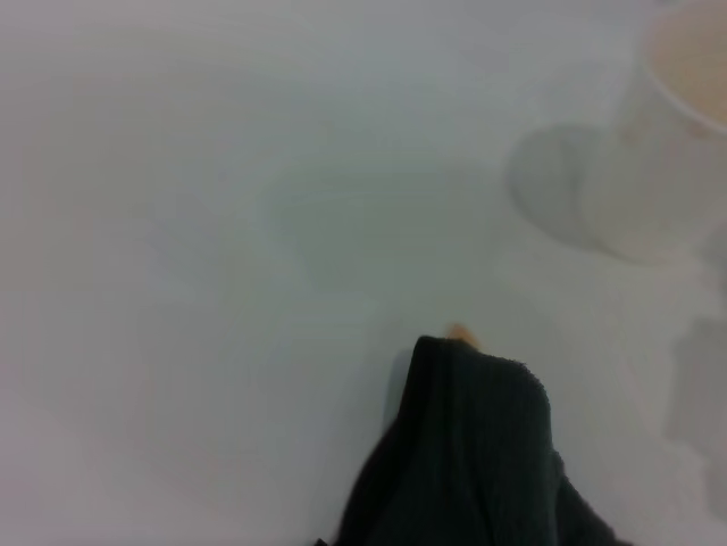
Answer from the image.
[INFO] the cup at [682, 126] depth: 22.1 centimetres
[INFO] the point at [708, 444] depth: 23.8 centimetres
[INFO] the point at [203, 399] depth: 22.5 centimetres
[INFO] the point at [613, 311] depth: 26.4 centimetres
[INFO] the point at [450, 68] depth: 33.1 centimetres
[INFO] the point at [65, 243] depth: 25.1 centimetres
